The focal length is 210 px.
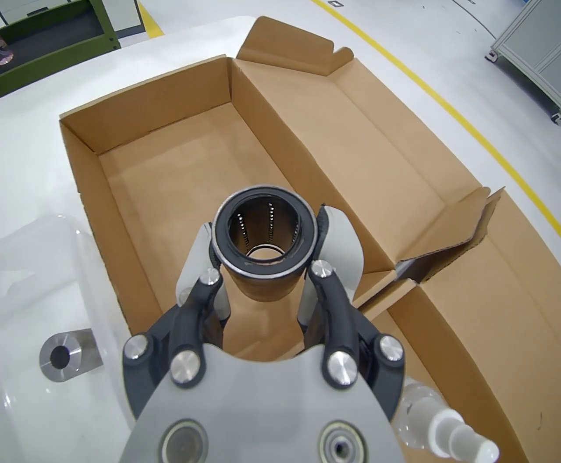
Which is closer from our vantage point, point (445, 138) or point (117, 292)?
point (117, 292)

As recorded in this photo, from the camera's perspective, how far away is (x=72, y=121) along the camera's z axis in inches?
8.67

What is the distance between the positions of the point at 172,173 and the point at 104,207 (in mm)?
85

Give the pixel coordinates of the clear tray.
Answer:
[36, 245]

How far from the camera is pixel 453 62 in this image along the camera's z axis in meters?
1.615

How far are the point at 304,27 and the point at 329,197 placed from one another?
75.35 inches

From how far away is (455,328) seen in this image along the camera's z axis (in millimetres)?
166

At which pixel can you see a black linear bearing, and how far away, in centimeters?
(263, 281), 9.5 centimeters

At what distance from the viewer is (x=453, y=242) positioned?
16.4 cm

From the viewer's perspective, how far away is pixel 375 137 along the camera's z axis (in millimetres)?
317

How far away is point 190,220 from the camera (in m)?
0.250

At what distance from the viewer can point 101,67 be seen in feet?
1.090

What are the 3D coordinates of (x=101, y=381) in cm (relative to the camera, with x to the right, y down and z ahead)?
(-16.8, 15.8, 19.3)

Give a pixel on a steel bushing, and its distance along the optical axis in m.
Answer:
(66, 354), 0.157 m

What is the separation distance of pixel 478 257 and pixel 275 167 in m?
0.279

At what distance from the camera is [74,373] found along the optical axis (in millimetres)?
153

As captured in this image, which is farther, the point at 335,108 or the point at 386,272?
the point at 335,108

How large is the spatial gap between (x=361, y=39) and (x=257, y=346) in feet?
7.007

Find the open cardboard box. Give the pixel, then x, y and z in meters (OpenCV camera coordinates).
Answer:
(175, 162), at (-0.127, -0.078, 0.275)

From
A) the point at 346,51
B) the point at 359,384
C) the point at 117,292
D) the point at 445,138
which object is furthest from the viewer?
the point at 445,138

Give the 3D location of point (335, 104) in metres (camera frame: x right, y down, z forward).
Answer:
(0.098, -0.180, 0.314)
